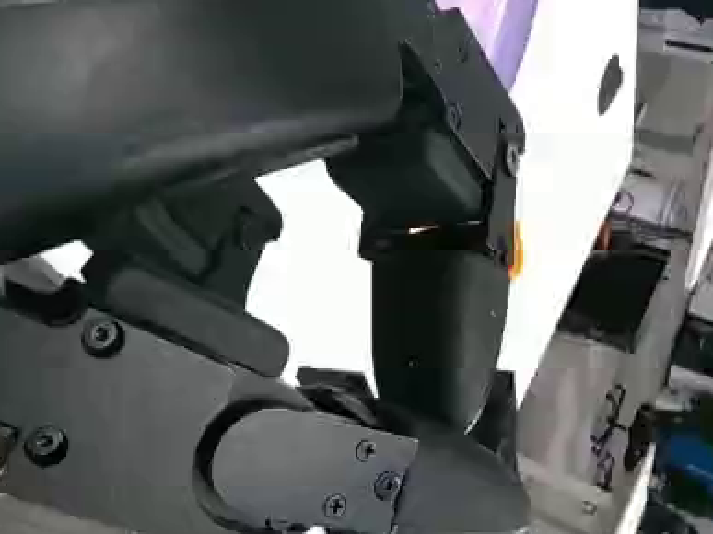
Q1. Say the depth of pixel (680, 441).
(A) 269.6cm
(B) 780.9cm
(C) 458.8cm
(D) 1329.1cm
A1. C

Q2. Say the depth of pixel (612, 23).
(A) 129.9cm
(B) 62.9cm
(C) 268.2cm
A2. B

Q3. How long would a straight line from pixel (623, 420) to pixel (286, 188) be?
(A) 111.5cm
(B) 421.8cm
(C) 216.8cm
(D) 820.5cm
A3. B

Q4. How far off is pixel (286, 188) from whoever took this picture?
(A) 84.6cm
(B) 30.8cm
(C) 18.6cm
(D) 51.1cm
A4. B

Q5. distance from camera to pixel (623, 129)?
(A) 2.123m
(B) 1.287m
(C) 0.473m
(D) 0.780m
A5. D

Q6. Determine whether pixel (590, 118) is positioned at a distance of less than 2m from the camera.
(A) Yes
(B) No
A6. A

